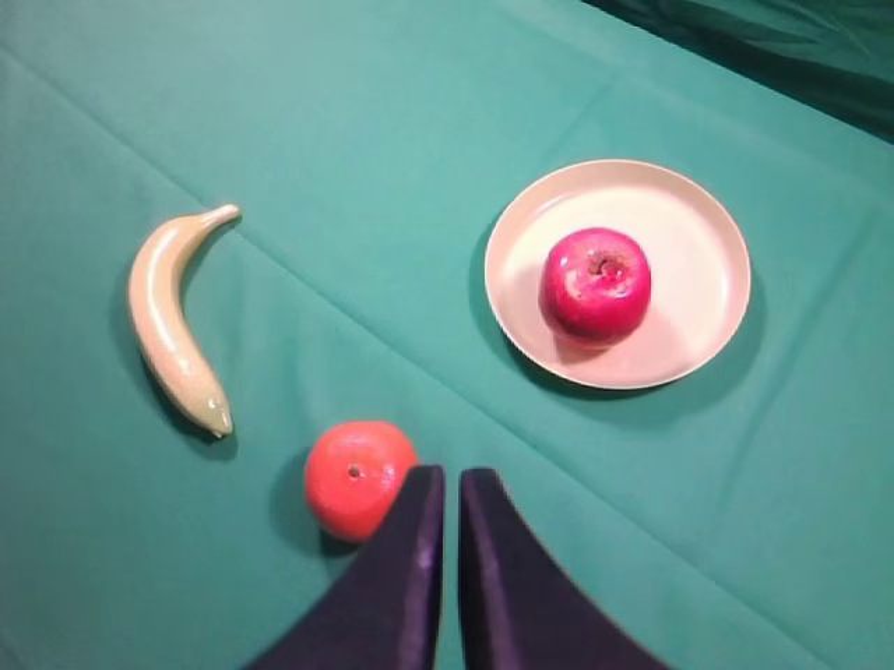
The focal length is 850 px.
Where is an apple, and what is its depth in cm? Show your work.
Pixel: (597, 272)
Endpoints: (591, 346), (600, 227)
Span in the image = √((600 − 591)² + (346 − 227)²) = 119 px
True span ≈ 6.7 cm
Distance = focal length × true span ÷ span in the image = 850 × 6.7 ÷ 119 = 47.9 cm
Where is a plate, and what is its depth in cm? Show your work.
Pixel: (693, 244)
Endpoints: (485, 274), (749, 274)
Span in the image = 749 − 485 = 264 px
True span ≈ 15.5 cm
Distance = focal length × true span ÷ span in the image = 850 × 15.5 ÷ 264 = 49.9 cm
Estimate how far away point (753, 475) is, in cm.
47.5
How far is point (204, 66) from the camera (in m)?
0.617
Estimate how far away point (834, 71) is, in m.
0.531
